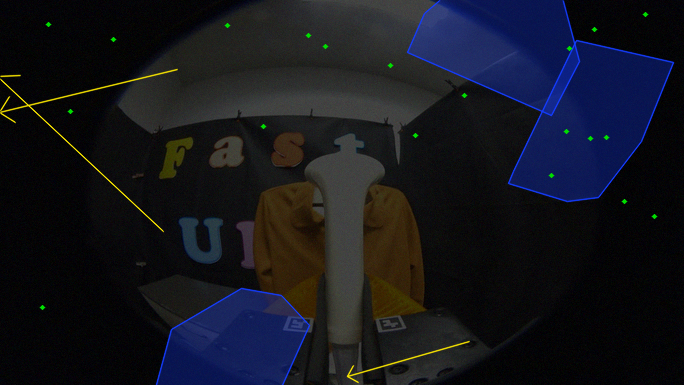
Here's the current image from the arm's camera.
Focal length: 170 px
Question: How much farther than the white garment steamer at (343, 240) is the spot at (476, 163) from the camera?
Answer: about 0.470 m

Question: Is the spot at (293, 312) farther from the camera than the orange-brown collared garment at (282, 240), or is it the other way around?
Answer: the orange-brown collared garment at (282, 240)

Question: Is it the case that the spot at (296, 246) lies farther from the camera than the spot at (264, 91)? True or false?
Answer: false

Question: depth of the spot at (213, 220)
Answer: about 0.777 m

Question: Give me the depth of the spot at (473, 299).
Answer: about 0.474 m

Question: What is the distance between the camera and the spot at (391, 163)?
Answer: about 1.203 m

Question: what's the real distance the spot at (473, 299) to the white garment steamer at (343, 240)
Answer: about 0.804 m

